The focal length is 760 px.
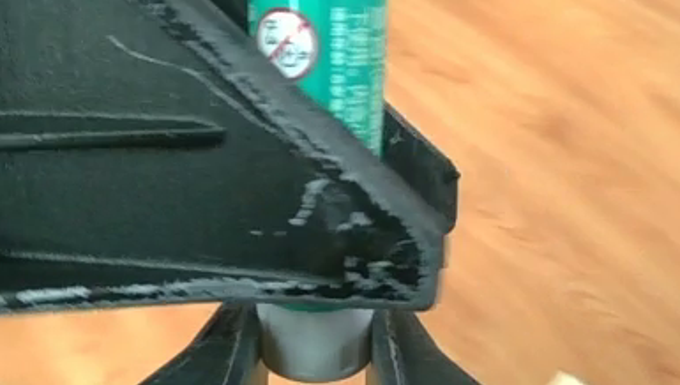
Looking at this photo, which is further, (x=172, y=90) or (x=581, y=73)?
(x=581, y=73)

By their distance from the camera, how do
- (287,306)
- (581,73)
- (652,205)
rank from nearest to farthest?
1. (287,306)
2. (652,205)
3. (581,73)

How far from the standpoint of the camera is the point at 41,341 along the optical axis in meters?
0.580

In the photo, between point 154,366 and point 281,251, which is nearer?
point 281,251

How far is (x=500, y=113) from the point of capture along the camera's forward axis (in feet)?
1.989

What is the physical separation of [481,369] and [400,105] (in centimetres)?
23.2

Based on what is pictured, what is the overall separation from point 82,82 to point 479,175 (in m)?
0.503

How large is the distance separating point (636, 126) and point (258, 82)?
538 mm

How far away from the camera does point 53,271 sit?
0.346 feet

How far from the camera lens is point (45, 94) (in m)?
0.100

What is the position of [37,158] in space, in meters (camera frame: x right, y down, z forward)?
(-0.042, -0.005, 0.104)

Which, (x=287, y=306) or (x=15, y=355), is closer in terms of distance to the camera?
(x=287, y=306)

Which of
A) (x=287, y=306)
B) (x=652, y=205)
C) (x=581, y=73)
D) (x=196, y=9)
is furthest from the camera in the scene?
(x=581, y=73)

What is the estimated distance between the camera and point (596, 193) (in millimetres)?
556

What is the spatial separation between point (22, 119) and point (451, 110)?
0.537m

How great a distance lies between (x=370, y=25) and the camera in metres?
0.098

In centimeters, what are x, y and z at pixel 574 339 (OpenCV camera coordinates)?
(15.5, 9.8, 50.5)

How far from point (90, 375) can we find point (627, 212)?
0.409m

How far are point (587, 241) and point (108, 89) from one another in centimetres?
48.7

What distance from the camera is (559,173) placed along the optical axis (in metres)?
0.569

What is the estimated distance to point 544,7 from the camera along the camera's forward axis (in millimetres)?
654

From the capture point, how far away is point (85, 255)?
10.7cm

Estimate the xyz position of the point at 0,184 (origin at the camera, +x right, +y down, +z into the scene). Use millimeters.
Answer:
(-48, -1, 106)
